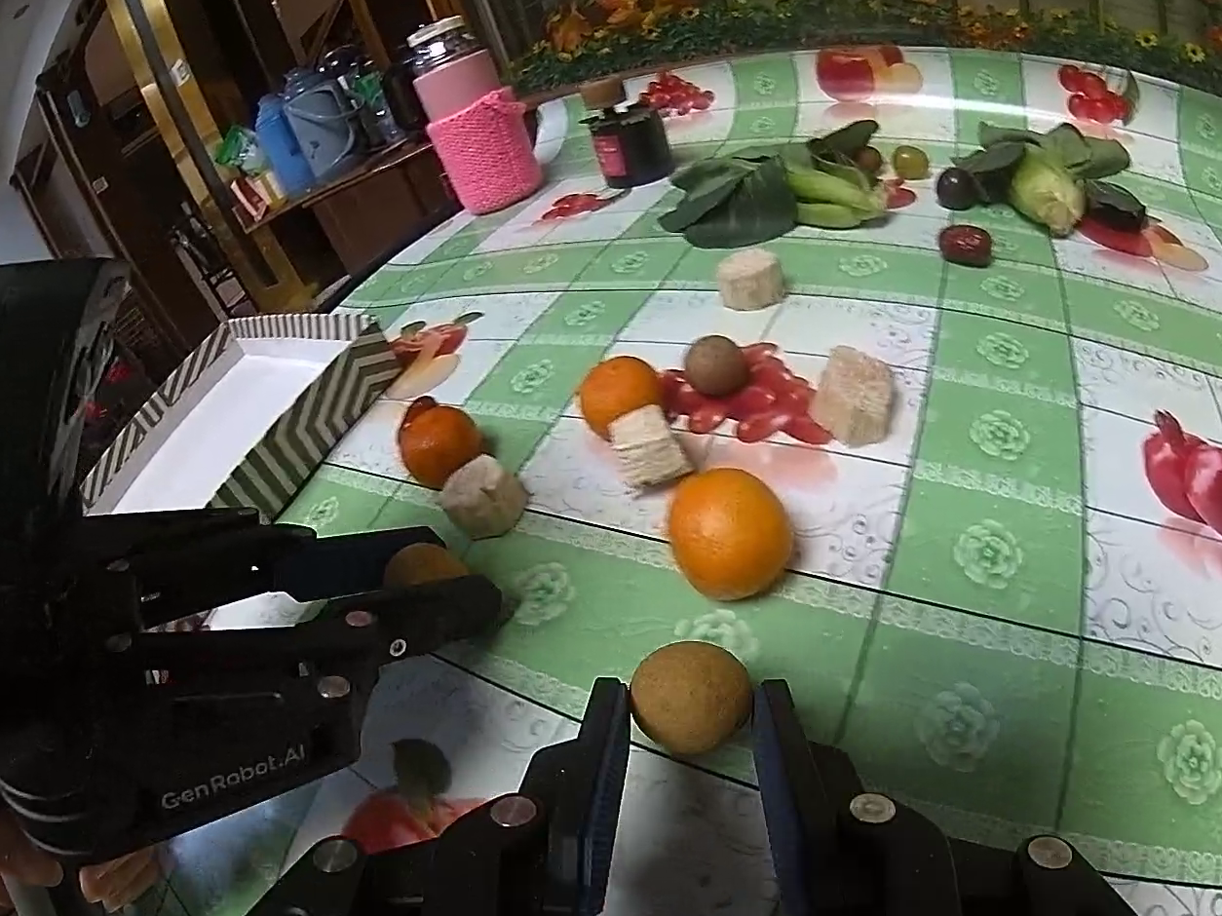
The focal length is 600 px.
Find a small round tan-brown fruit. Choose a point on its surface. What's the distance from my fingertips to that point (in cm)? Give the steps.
Where the fingertips would meet: pixel (691, 707), depth ≈ 12.9 cm
Small round tan-brown fruit: pixel (689, 687), depth ≈ 11.3 cm
Forward = object depth - fingertip depth = 11.3 - 12.9 = -1.6 cm
Right of the fingertips ≈ -0.1 cm
Down from the fingertips ≈ -0.9 cm
Distance = √(forward² + right² + down²) = √((-1.6)² + (-0.1)² + (-0.9)²) = 1.8 cm
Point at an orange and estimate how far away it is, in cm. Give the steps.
Pixel: (727, 524)
Edges: (710, 469), (748, 595)
Apparent size = √((748 - 710)² + (595 - 469)²) = 132 px
True size ≈ 3.3 cm
Distance = focal length · true size / apparent size = 600 · 3.3 / 132 = 15.0 cm
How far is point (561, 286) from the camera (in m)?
0.30
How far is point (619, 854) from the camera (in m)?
0.13
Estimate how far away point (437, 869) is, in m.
0.06
